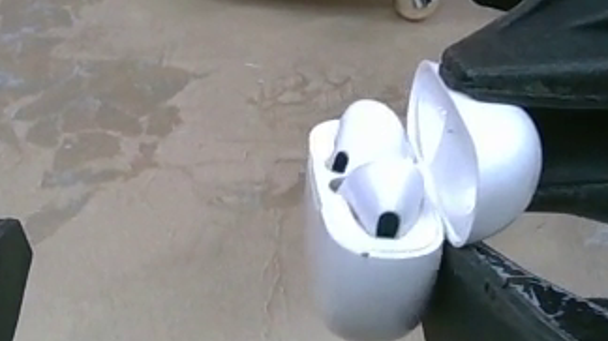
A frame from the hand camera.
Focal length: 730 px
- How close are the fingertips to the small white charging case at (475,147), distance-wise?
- approximately 57 mm
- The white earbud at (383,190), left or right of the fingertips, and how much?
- right: 29 mm
